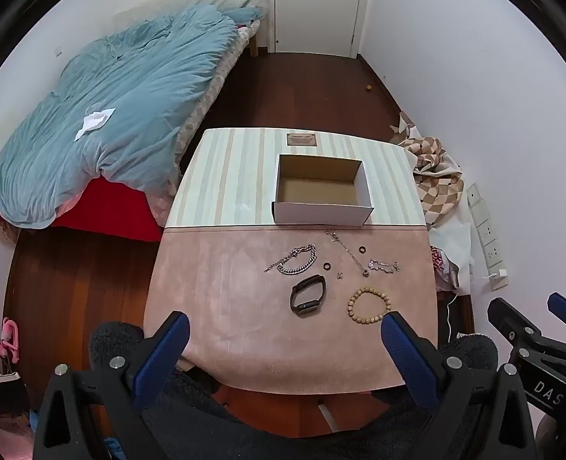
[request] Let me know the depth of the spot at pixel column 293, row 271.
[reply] The depth is 41.1 centimetres.
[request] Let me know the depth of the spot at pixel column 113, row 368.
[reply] The depth is 5.6 centimetres.
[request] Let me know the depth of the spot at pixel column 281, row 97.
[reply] The depth is 144.9 centimetres.
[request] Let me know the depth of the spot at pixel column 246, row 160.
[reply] The depth is 53.9 centimetres.
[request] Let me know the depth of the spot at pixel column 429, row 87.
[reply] The depth is 93.4 centimetres.
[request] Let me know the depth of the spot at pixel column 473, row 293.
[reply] The depth is 70.6 centimetres.
